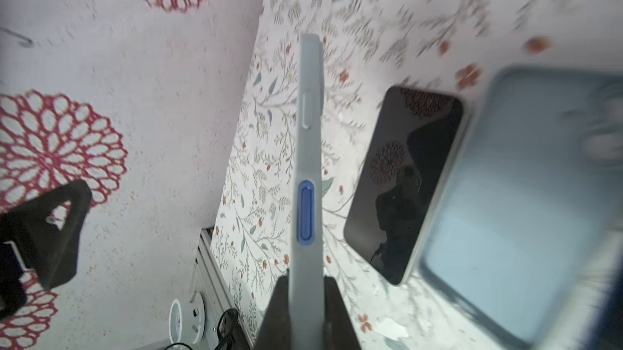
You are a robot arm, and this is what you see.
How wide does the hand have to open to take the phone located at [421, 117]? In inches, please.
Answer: 2.6
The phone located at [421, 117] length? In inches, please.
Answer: 5.7
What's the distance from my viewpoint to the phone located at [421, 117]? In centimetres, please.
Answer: 20.0
